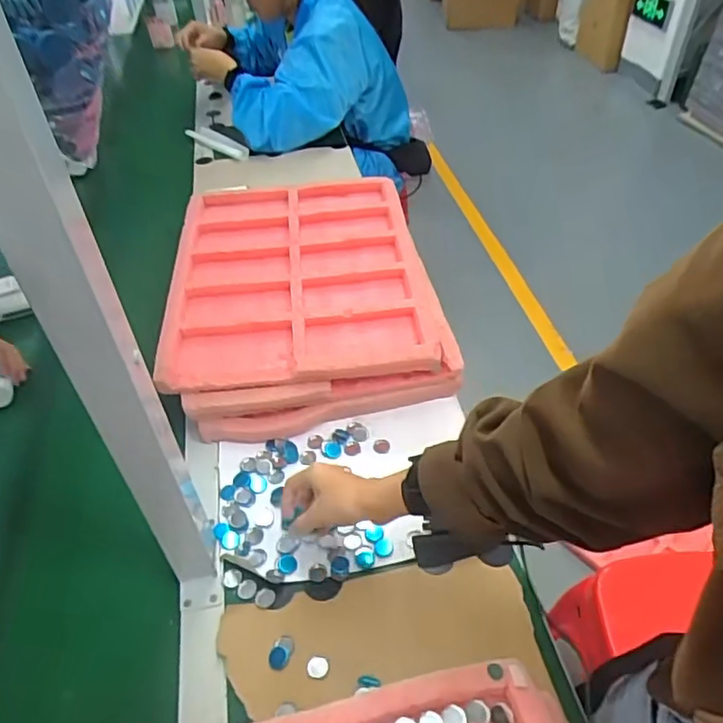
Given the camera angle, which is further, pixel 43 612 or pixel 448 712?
pixel 43 612

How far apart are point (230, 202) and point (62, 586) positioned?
2.048ft

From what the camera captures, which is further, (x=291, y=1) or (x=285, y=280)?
(x=291, y=1)

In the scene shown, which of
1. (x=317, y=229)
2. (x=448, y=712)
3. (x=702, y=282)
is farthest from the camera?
(x=317, y=229)

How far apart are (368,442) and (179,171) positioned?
1061 mm

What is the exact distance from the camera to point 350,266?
2.691 feet

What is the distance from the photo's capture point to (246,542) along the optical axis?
614 millimetres

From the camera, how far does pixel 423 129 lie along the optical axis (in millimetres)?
2727

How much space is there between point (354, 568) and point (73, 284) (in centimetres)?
39.8

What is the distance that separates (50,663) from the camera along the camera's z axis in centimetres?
55.4

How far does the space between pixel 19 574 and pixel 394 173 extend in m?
1.280

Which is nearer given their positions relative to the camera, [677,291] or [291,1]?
[677,291]

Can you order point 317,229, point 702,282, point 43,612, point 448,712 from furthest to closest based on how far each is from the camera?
point 317,229 → point 43,612 → point 448,712 → point 702,282

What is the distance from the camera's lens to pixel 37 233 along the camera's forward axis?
310mm

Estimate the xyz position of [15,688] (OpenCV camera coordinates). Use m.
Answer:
(-0.318, 0.300, 0.540)

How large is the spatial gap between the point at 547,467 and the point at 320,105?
1.125 metres

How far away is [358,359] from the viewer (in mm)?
676

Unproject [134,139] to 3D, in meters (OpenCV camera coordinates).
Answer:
(-0.524, -0.511, 1.356)

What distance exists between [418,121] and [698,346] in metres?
2.763

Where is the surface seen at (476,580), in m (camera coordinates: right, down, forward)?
(0.114, 0.218, 0.585)

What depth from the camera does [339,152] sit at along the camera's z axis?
1300 millimetres

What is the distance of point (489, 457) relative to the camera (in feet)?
1.298

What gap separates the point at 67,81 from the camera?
1.059 feet
